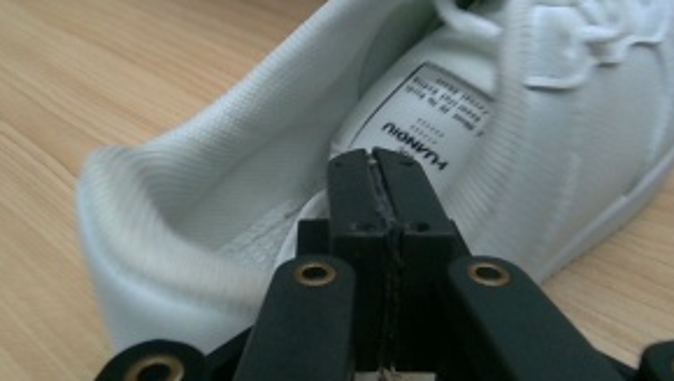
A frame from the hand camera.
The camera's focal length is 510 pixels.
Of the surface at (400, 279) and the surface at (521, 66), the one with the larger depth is the surface at (521, 66).
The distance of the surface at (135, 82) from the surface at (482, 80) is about 19.4 centimetres.
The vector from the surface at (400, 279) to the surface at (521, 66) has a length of 7.2 centimetres.
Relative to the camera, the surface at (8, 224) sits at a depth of 21.3 centimetres.
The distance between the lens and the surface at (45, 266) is 20.0 centimetres.
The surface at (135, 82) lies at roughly 26.1 centimetres from the camera.
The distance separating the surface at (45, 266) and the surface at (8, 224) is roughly 3.1 centimetres.
